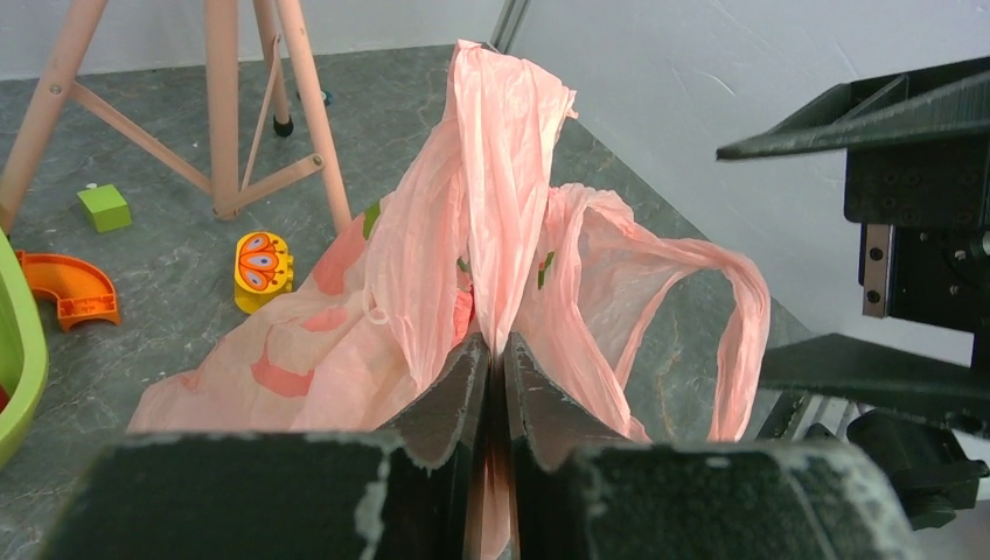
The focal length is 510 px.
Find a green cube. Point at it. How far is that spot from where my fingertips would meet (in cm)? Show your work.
Where the fingertips would meet: at (496, 344), depth ≈ 14.9 cm
Green cube: at (104, 204), depth ≈ 39.0 cm
Forward = object depth − fingertip depth = 39.0 − 14.9 = 24.1 cm
Right of the fingertips ≈ -30.9 cm
Down from the fingertips ≈ -7.9 cm
Total distance = √(forward² + right² + down²) = √(24.1² + (-30.9)² + (-7.9)²) = 40.0 cm
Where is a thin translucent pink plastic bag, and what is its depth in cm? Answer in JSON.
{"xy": [459, 209], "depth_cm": 14.9}
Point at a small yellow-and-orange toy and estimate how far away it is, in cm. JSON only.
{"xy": [263, 261], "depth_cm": 40.3}
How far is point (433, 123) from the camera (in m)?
0.666
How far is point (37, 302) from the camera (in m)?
0.351
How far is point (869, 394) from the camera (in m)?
0.187
